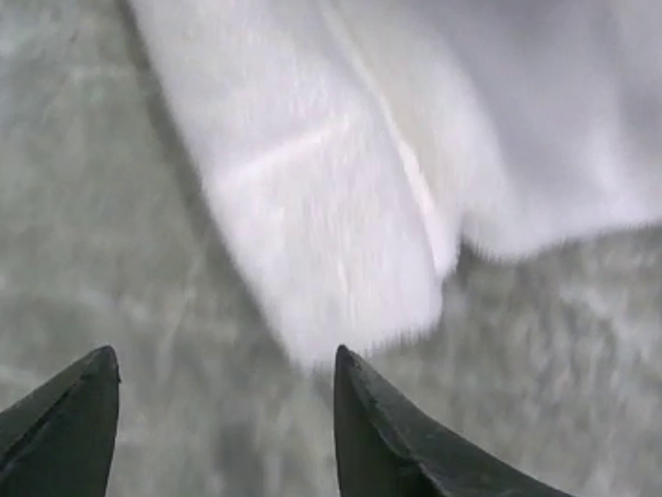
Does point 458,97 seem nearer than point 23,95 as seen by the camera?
No

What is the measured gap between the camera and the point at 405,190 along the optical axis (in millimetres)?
225

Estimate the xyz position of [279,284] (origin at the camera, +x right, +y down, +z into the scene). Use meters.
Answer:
(-0.015, 0.010, 0.210)

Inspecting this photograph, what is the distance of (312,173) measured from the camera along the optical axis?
0.666 ft

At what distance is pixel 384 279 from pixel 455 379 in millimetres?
64

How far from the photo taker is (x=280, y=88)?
0.197 m

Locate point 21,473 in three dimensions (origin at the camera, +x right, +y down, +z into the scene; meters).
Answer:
(-0.038, 0.028, 0.085)

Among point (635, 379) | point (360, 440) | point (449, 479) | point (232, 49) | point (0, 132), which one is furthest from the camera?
point (635, 379)

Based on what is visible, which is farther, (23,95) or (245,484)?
(245,484)

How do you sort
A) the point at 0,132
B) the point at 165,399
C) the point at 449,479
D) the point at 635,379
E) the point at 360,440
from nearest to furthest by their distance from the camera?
the point at 449,479 < the point at 360,440 < the point at 0,132 < the point at 165,399 < the point at 635,379

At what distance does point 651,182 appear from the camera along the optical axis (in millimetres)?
265

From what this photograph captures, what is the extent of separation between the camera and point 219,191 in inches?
7.78

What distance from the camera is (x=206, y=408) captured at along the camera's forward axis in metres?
0.240

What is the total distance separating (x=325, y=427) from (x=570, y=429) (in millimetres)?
92

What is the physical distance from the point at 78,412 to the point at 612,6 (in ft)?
0.706

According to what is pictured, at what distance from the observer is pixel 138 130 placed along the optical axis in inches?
8.79

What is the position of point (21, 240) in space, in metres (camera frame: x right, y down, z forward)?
(-0.097, -0.003, 0.219)

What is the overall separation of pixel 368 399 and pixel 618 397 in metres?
0.192

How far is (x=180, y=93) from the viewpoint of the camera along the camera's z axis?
0.636ft

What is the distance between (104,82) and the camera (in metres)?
0.219

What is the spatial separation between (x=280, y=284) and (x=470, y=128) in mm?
82

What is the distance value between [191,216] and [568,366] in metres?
0.145
